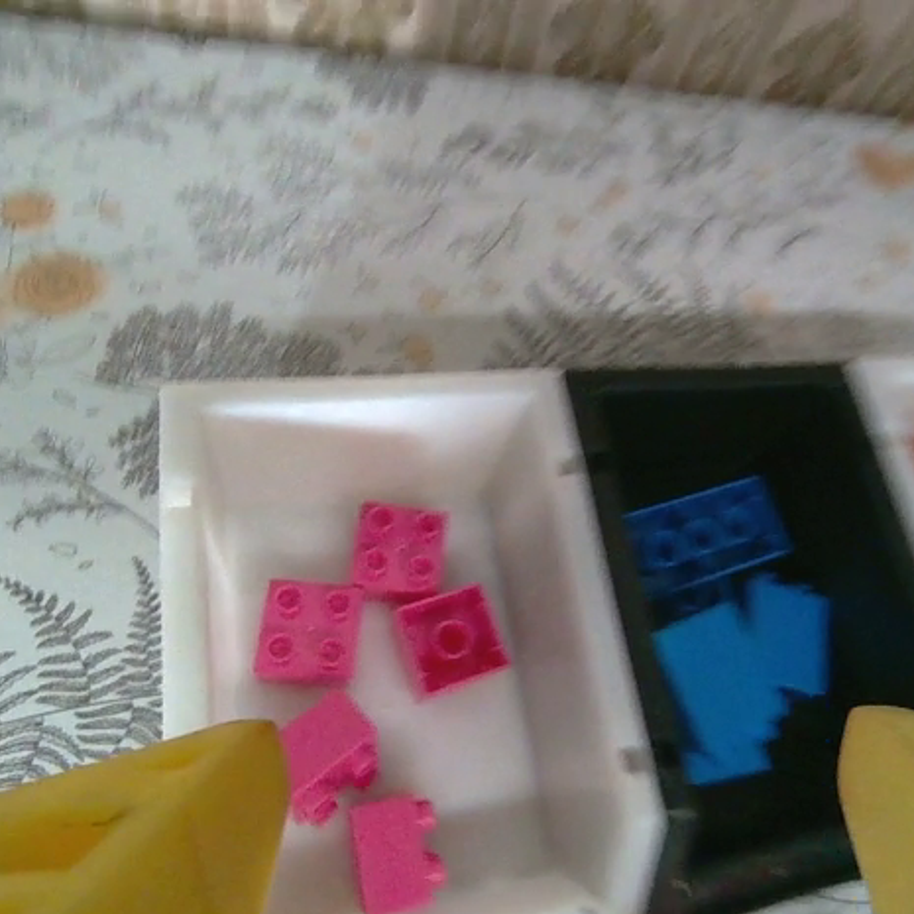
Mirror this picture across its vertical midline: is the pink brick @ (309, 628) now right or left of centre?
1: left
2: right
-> 2
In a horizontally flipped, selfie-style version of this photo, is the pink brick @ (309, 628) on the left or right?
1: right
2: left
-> 1
